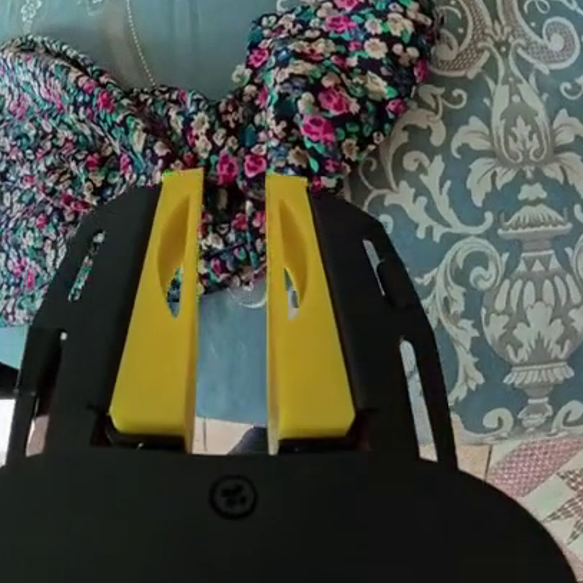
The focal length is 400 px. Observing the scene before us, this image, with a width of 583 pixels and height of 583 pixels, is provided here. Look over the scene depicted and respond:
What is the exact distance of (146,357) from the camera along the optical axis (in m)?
0.07

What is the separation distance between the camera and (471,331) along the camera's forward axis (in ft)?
0.80

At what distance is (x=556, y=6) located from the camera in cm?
19.6

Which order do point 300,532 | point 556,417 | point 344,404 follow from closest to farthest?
point 300,532
point 344,404
point 556,417

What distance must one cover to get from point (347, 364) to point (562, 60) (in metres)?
0.26

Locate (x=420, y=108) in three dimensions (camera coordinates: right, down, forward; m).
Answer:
(0.086, -0.113, 0.234)

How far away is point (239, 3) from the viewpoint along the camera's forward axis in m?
0.26

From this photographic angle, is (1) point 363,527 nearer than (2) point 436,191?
Yes

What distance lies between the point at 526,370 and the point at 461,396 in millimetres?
43

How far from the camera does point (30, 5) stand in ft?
1.06

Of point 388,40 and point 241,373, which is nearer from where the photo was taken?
point 388,40

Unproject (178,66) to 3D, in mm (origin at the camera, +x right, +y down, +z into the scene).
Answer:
(-90, -179, 278)

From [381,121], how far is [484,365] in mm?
162

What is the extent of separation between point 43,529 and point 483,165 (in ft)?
0.86

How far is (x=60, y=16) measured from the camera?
309 millimetres

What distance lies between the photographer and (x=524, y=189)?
224mm

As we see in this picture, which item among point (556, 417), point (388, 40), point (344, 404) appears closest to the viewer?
point (344, 404)

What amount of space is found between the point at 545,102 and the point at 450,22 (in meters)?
0.08

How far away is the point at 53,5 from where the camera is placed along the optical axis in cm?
31.2

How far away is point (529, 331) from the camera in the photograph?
23.3cm

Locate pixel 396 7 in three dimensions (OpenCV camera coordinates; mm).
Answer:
(65, -154, 186)

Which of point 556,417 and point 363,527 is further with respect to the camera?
point 556,417

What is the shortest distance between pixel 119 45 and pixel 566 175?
0.37 metres
